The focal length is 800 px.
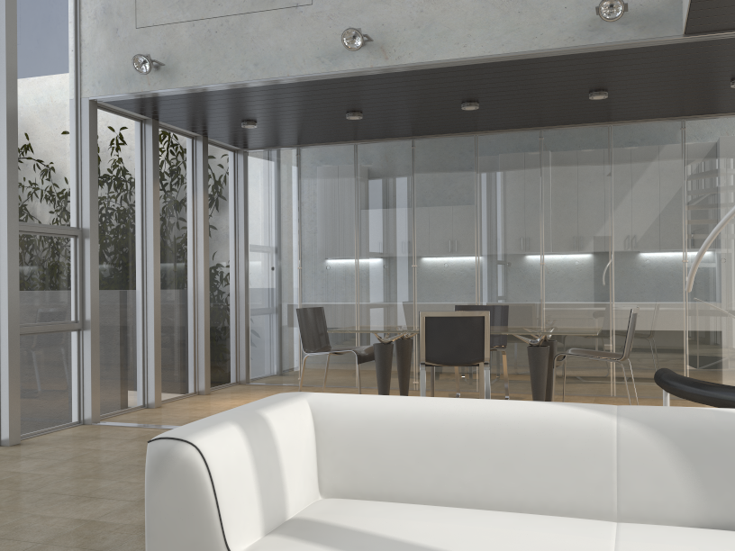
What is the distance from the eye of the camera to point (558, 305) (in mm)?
8027

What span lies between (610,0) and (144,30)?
3584 millimetres

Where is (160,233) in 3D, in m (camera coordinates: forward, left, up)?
(7.74, 2.01, 0.41)

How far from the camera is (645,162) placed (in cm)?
779

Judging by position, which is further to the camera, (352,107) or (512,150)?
(512,150)

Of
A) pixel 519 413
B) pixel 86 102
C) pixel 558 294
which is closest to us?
pixel 519 413

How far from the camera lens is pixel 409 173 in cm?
852

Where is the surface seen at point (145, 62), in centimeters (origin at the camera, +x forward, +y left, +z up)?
(617, 172, 165)

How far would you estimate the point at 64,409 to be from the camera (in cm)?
639

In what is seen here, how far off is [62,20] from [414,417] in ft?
17.0

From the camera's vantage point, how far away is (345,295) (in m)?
8.79

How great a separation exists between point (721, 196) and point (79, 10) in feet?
19.6

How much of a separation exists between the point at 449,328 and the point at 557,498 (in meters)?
3.56

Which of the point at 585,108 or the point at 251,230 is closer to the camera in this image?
the point at 585,108

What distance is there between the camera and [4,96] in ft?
18.7

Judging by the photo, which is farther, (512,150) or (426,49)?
(512,150)

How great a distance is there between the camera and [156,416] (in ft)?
22.8

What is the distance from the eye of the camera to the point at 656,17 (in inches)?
204

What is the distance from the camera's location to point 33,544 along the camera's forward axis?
11.5 ft

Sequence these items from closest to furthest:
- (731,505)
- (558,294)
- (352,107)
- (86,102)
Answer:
(731,505), (86,102), (352,107), (558,294)

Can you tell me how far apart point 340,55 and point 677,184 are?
12.2 feet

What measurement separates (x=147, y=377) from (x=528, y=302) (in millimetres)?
3813

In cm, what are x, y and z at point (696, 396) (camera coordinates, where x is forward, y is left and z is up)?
(343, -141, -52)
